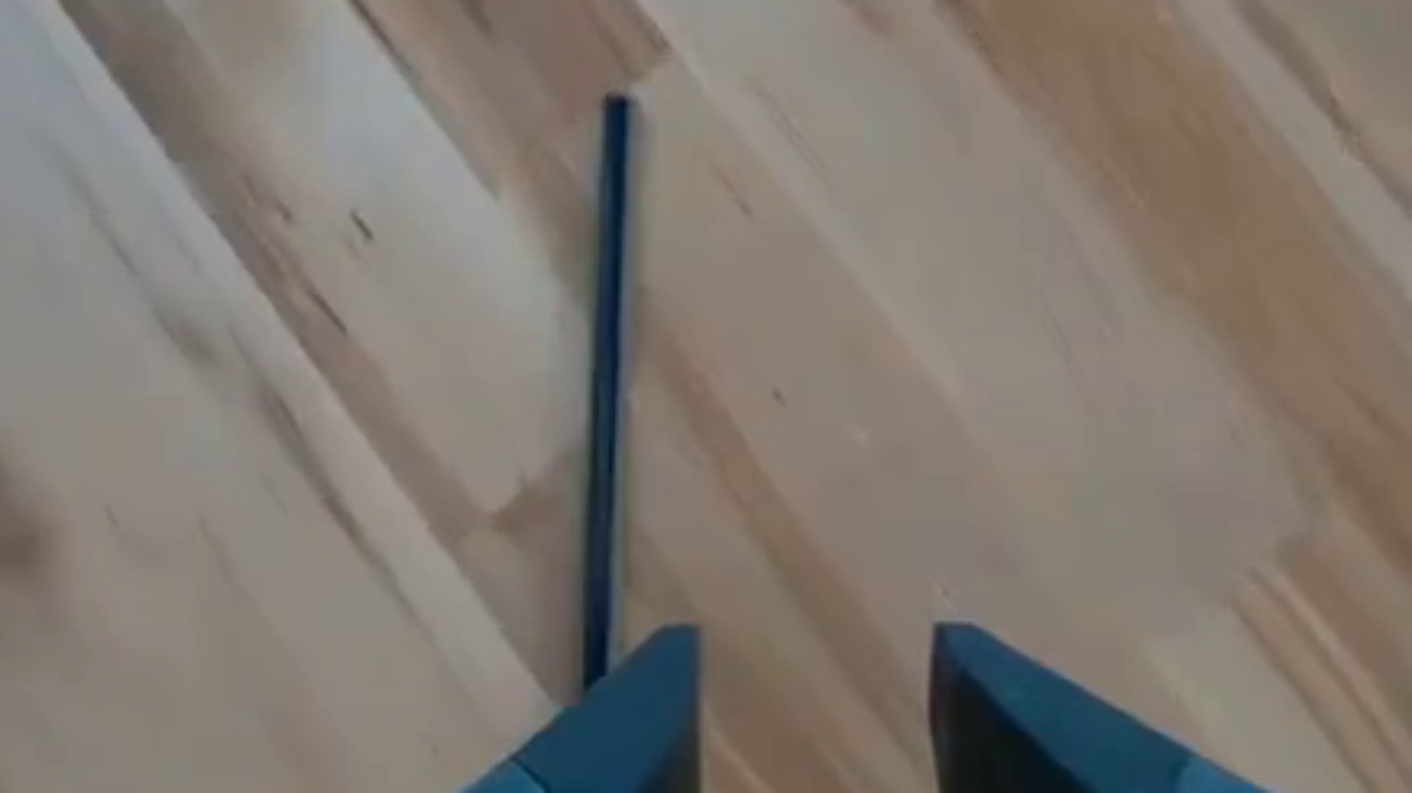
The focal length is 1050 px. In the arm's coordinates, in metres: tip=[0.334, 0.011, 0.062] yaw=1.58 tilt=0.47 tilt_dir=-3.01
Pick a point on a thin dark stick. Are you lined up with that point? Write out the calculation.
Thin dark stick: at (603, 399)
Going straight down, the gripper lands at: (817, 642)
Error right in the image ≈ -0.038 m
Error up in the image ≈ 0.042 m
Image right, in the arm's axes = (cos(yaw), sin(yaw)) = (cos(1.58), sin(1.58)) = (-0.009, 1.000)
Image up, in the arm's axes = (-sin(yaw), cos(yaw)) = (-1.000, -0.009)
Move = error right × image right + error up × image up = -0.038 × (-0.009, 1.000) + 0.042 × (-1.000, -0.009) = (-0.042, -0.038) m
New position = tip + move = (0.334, 0.011) + (-0.042, -0.038) = (0.292, -0.027) m
Length of the move = √((-0.042)² + (-0.038)²) = 0.057 m
Lined up (within 0.02 m)? 0.057 ≥ 0.02, so no
